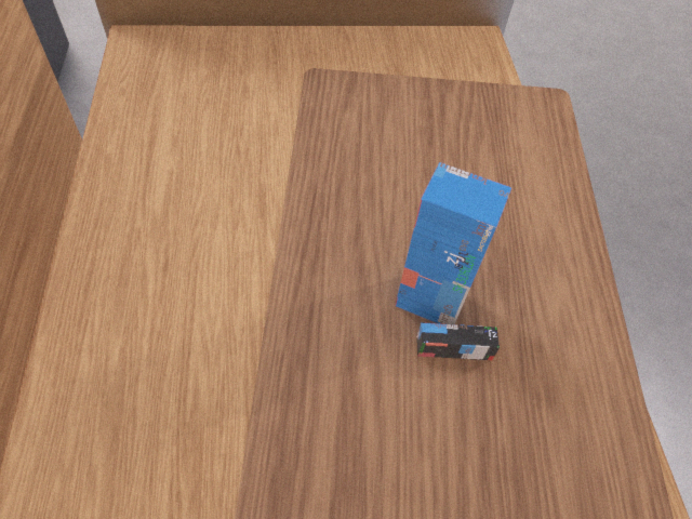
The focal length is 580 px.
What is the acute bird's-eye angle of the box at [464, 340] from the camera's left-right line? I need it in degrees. About 2°
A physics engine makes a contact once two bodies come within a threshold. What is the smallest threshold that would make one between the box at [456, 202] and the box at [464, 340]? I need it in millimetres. About 9 millimetres
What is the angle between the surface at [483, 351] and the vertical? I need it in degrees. About 1°
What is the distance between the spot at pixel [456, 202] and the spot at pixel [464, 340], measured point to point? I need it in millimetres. About 147 millimetres
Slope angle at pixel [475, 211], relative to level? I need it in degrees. About 1°
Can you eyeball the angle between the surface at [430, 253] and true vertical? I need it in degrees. About 0°
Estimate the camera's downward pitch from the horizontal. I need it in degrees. About 55°
